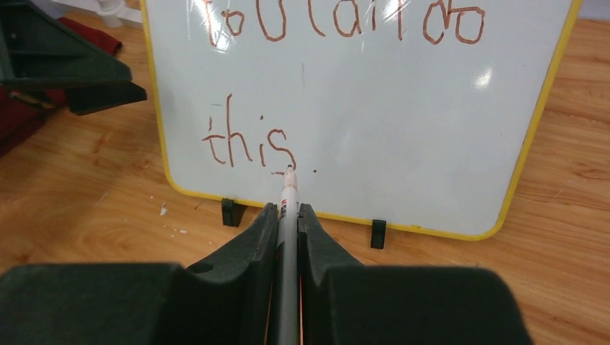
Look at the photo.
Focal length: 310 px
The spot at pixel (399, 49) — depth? 24.5cm
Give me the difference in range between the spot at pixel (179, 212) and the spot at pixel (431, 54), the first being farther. 13.2cm
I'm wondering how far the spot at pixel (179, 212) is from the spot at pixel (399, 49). 29.8cm
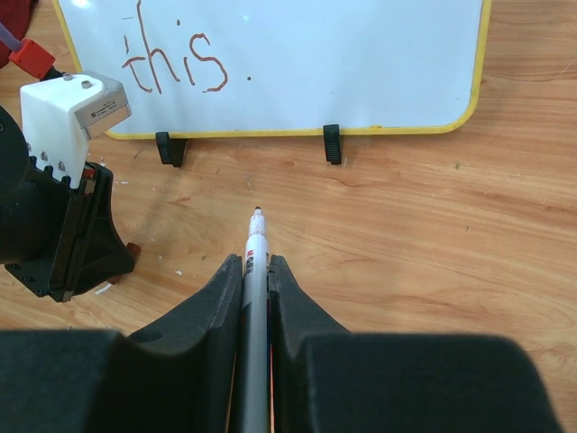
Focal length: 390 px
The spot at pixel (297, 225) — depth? 33.2cm
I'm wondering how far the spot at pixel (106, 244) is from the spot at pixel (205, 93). 15.3cm
